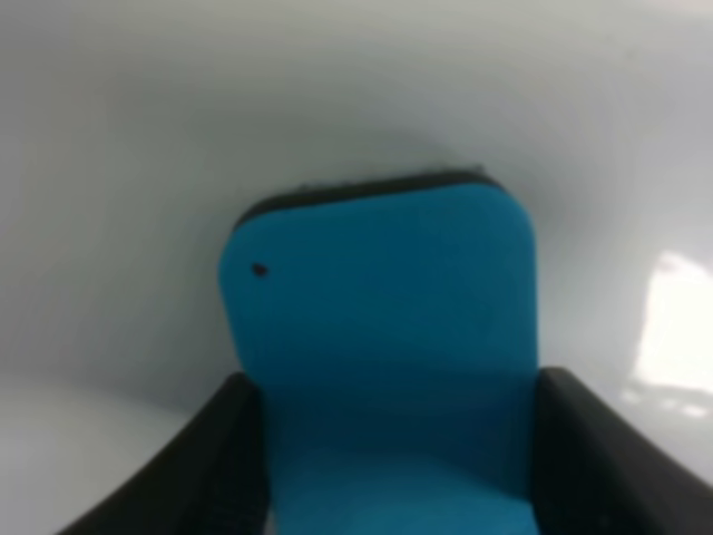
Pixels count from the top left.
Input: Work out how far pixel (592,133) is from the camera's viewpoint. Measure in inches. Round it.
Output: 5 inches
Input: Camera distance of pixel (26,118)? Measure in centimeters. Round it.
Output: 11 centimeters
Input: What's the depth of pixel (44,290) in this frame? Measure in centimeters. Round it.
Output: 12 centimeters
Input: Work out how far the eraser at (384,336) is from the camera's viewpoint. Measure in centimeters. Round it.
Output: 11 centimeters
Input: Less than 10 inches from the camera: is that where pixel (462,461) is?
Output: yes
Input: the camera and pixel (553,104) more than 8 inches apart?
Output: no
